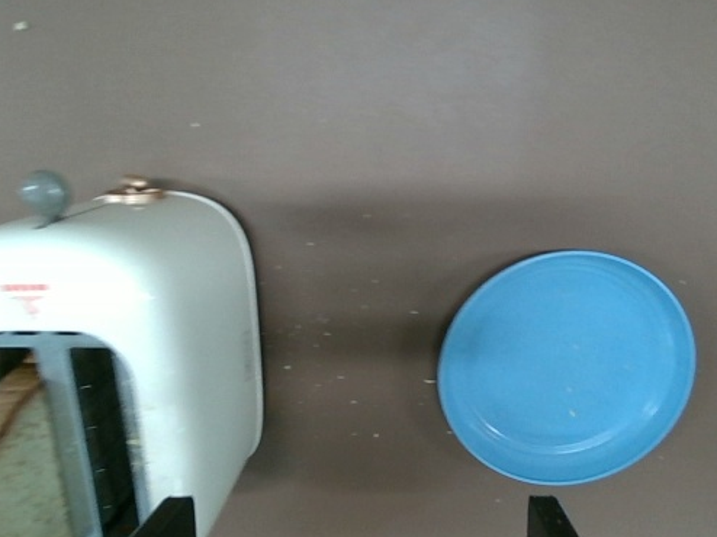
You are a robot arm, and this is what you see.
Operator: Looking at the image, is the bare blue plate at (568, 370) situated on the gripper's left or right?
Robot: Right.
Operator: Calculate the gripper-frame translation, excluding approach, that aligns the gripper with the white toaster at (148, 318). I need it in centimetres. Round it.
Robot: Left 12 cm, up 4 cm.
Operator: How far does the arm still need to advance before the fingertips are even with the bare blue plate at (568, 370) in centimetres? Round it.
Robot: 29 cm.
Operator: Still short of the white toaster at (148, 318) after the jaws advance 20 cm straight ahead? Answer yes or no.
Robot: No.
